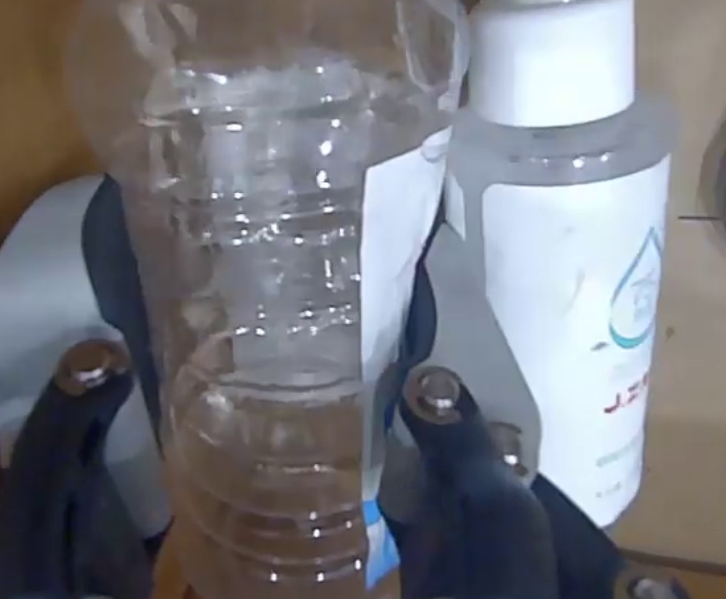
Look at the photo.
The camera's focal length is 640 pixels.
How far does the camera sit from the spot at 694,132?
13.7cm
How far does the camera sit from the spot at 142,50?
7.9cm
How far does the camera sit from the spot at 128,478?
8.8cm
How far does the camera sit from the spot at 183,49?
7.8cm
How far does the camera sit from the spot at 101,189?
11.4cm
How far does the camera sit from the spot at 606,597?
7.5cm
